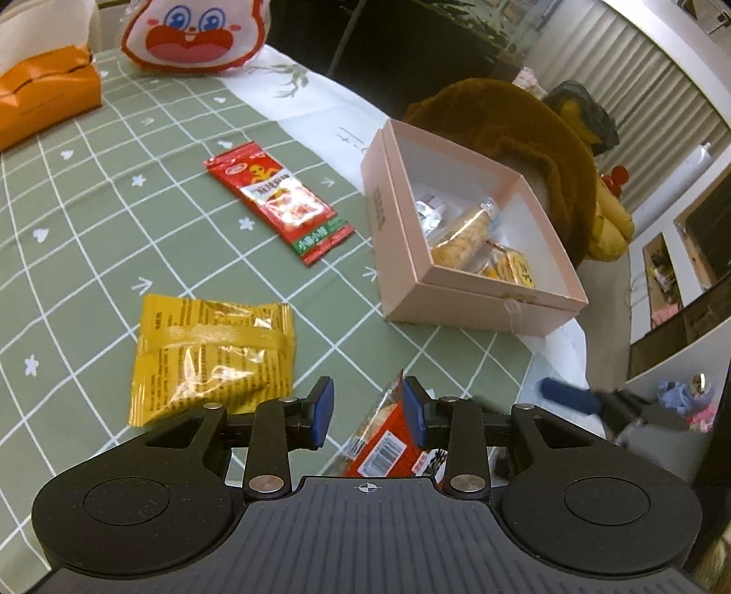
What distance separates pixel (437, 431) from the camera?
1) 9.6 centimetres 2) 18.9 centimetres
1)
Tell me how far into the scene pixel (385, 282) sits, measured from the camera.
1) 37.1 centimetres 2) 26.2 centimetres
2)
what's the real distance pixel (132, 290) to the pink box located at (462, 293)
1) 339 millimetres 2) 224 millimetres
2)
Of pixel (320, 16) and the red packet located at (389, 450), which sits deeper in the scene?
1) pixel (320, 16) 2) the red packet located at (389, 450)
1)
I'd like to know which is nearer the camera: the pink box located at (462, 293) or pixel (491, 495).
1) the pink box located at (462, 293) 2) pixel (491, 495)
2)
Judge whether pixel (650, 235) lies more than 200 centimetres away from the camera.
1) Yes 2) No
1)
